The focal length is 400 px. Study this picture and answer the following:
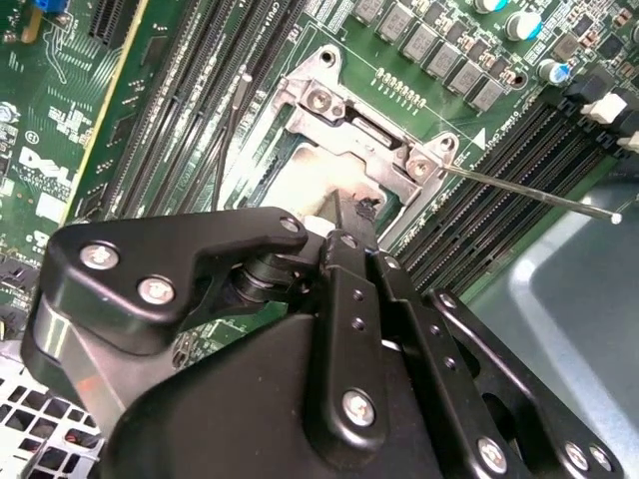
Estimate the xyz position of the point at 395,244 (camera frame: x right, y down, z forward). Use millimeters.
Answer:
(34, 3, 175)

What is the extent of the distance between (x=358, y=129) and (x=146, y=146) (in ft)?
0.269

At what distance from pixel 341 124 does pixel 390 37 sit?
1.29 inches

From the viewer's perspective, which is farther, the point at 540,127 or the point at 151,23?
the point at 540,127

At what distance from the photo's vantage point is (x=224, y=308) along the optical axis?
0.103 m

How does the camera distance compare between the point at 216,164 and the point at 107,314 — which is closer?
the point at 107,314

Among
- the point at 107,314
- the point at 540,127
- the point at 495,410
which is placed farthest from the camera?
the point at 540,127

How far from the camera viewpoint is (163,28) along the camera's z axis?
12.1cm

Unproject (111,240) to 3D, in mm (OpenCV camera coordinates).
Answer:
(-39, 1, 74)

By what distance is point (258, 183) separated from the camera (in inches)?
6.25

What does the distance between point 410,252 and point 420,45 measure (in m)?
0.085

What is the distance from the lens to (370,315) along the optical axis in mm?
90

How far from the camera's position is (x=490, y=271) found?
0.596 feet

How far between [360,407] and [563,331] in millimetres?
120

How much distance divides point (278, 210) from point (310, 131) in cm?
4.2

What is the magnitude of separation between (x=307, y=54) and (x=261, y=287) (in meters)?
0.084

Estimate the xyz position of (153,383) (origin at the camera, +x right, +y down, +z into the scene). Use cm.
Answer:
(-2.7, 2.4, 6.5)

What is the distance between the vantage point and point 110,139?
0.132 meters

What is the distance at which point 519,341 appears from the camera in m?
0.159

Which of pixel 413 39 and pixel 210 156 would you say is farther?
pixel 210 156

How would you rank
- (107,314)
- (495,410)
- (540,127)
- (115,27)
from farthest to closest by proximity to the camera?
1. (540,127)
2. (115,27)
3. (495,410)
4. (107,314)

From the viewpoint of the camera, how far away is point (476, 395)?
0.080 m

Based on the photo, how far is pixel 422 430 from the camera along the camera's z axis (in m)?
0.074
